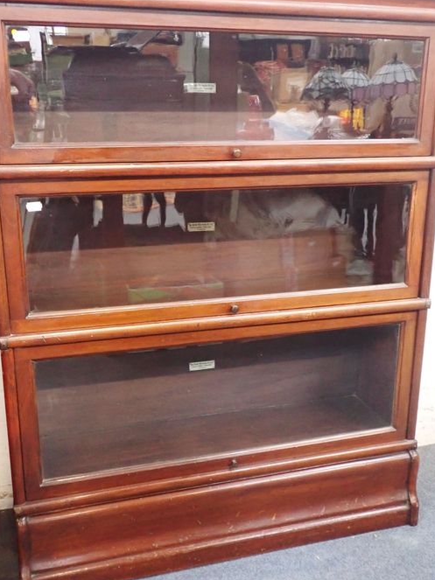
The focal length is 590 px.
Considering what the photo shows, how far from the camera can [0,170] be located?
1.22m

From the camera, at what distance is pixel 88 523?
1497 millimetres

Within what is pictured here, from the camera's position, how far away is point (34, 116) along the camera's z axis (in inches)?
50.8

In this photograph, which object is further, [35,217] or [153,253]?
[153,253]

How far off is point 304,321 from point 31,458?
752 mm

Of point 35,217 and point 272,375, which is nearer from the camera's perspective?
point 35,217

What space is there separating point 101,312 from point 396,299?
2.54ft

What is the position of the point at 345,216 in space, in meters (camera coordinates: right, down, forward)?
(0.35, -0.20, 1.64)

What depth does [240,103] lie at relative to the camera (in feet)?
4.81

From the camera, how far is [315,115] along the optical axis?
1505 mm

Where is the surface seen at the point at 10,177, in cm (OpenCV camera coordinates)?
(-43, -23, 123)

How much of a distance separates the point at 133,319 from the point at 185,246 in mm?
291

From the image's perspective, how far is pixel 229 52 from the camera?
1.37m

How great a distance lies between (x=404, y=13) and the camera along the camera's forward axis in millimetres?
1380

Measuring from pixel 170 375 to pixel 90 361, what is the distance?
28 centimetres

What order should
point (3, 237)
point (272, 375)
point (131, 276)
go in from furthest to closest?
1. point (272, 375)
2. point (131, 276)
3. point (3, 237)

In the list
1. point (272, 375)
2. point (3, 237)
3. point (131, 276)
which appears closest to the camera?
point (3, 237)

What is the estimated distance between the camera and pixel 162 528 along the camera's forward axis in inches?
61.3

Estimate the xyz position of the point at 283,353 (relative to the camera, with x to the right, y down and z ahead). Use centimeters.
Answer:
(21, 20, 185)

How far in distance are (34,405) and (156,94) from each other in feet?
2.61

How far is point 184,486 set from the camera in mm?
1552

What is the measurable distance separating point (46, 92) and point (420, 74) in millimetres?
889

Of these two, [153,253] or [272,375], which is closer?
[153,253]
